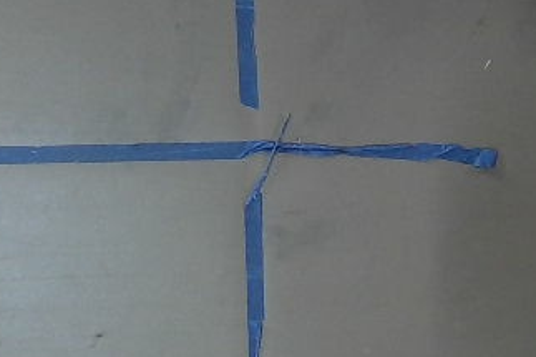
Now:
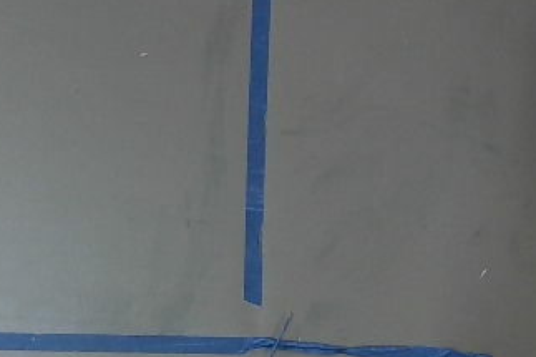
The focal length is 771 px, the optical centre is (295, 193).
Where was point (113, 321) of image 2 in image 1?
[111, 130]
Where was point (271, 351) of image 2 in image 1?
[271, 153]
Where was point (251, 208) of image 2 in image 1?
[241, 6]
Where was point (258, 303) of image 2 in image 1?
[254, 105]
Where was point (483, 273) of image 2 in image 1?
[487, 63]
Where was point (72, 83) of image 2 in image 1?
out of view
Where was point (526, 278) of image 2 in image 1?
[533, 66]
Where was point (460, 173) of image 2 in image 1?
out of view
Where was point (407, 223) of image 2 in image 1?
[405, 13]
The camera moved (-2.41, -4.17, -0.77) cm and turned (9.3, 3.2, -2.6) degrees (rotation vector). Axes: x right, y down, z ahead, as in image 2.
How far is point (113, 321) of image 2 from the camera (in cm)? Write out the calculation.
Match in image 1: (111, 130)
Lens distortion: small
Without the rotation = (111, 130) rotated by (-9.3, -3.2, 2.6) degrees = (65, 246)
Shift in y = 246 - 321 = -75 px
Pixels from centre = 246 - 193 = 53 px
Depth = (focal length · move down - pixels from centre · move ahead) / shift = (771 · (-4.17) - 53 · (-0.77)) / (-75) = (-3215.07 - (-40.81)) / (-75) = -3174.26 / (-75) = 42.3 cm
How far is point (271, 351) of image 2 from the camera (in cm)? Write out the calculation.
Match in image 1: (271, 153)
Lens distortion: small
Without the rotation = (271, 153) rotated by (-9.3, -3.2, 2.6) degrees = (226, 277)
Shift in y = 277 - 351 = -74 px
Pixels from centre = 277 - 193 = 84 px
Depth = (focal length · move down - pixels from centre · move ahead) / shift = (771 · (-4.17) - 84 · (-0.77)) / (-74) = (-3215.07 - (-64.68)) / (-74) = -3150.39 / (-74) = 42.6 cm
